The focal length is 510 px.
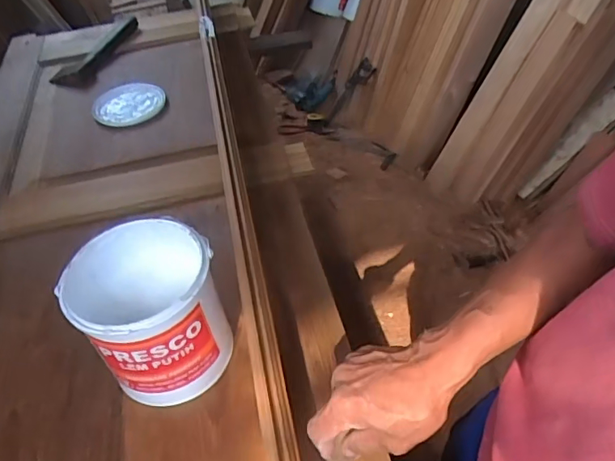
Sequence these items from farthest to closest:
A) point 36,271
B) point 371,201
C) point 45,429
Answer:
point 371,201 → point 36,271 → point 45,429

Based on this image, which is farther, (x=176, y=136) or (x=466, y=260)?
(x=466, y=260)

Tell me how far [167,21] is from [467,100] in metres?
1.05

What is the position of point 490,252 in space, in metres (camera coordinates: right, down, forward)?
(0.614, 0.075, 1.703)

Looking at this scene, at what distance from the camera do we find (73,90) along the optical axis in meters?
1.26

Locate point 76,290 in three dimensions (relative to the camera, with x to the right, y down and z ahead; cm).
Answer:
(-29.8, 7.8, 65.5)

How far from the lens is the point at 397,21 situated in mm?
2136

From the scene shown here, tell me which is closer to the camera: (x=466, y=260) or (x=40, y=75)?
(x=40, y=75)

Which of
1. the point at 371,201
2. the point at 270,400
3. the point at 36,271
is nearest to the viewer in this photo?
the point at 270,400

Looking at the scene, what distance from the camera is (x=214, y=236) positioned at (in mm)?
972

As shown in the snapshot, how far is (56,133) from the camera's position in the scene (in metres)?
1.12

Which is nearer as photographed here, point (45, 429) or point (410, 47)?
point (45, 429)

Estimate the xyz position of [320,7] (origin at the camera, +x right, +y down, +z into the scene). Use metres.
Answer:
(0.060, -1.006, 2.295)

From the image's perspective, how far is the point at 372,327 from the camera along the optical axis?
154.1 cm

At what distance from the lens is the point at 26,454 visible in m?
0.67

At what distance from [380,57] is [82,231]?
156.0 cm

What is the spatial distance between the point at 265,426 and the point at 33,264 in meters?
0.58

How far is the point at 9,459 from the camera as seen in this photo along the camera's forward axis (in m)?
0.67

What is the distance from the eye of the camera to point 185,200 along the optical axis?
1.01 metres

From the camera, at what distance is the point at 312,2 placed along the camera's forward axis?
228.6cm

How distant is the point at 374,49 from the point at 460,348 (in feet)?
6.37

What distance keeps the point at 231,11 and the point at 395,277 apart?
0.95 meters

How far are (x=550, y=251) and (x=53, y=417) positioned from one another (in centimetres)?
65.9
